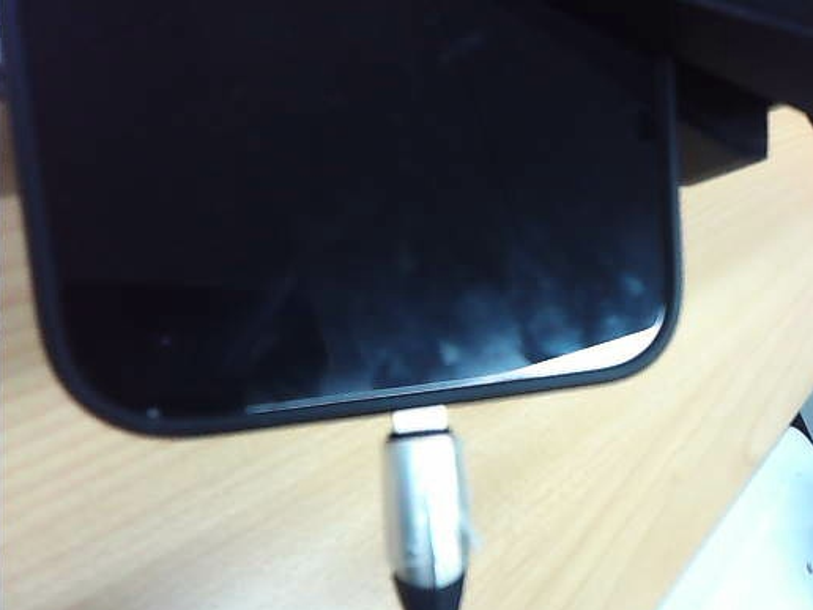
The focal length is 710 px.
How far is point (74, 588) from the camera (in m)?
0.135
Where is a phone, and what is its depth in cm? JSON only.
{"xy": [356, 205], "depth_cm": 8.0}
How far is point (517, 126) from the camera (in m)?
0.086
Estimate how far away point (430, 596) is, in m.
0.086
